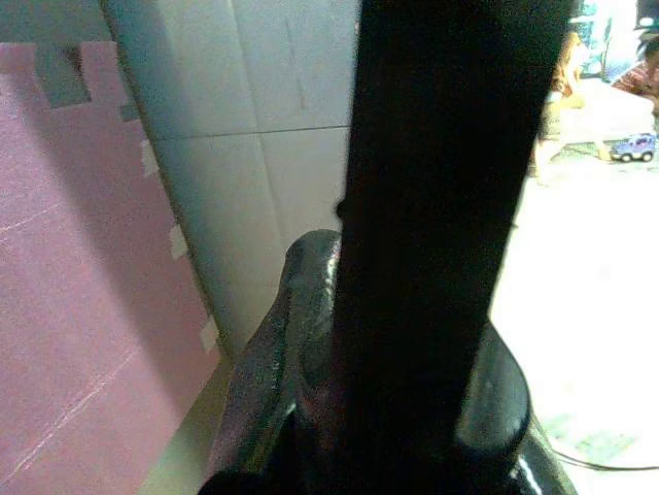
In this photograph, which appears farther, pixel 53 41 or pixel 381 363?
pixel 53 41

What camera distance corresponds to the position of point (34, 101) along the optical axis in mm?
345

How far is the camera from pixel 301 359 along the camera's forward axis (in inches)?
2.44

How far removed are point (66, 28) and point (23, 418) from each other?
335 mm

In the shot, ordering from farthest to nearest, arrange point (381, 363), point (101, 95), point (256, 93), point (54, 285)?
1. point (256, 93)
2. point (101, 95)
3. point (54, 285)
4. point (381, 363)

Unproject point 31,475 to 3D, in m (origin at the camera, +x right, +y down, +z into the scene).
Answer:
(-0.231, 0.178, 0.320)

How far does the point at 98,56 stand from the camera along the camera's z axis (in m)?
0.414

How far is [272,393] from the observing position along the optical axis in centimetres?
6.0

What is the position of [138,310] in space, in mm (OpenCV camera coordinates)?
(-204, 71, 439)

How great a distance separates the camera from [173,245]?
0.504m

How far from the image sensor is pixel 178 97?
52.0cm

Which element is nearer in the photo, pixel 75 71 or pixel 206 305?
pixel 75 71

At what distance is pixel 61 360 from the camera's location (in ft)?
1.146

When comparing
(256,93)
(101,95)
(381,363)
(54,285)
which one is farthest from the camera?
(256,93)

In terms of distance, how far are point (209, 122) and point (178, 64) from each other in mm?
73

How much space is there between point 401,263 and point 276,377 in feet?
0.082

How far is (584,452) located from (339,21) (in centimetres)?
91.3

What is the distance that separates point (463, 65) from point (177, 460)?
1.817 feet

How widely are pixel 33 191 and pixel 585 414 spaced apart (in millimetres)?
1060

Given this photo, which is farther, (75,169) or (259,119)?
(259,119)

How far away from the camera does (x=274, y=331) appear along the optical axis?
68 millimetres

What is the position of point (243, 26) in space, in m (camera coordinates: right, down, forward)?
(-0.098, -0.238, 0.459)

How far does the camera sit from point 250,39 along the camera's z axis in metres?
0.464
